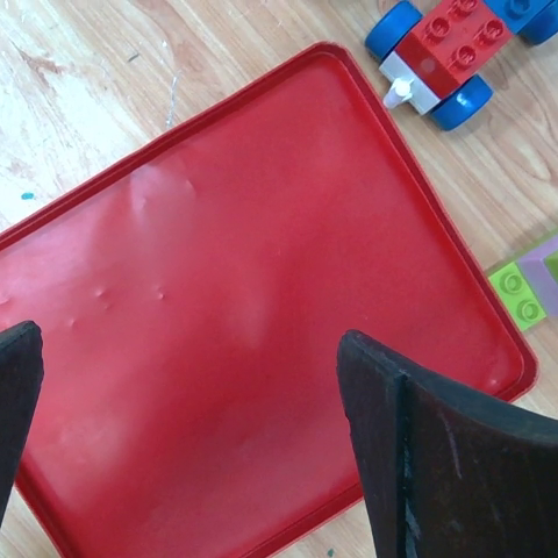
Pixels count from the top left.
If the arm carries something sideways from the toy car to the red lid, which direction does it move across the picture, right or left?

Left

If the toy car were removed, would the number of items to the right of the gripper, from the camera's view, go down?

Yes

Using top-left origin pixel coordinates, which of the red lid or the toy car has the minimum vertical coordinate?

The toy car

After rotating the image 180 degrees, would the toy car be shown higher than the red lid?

No

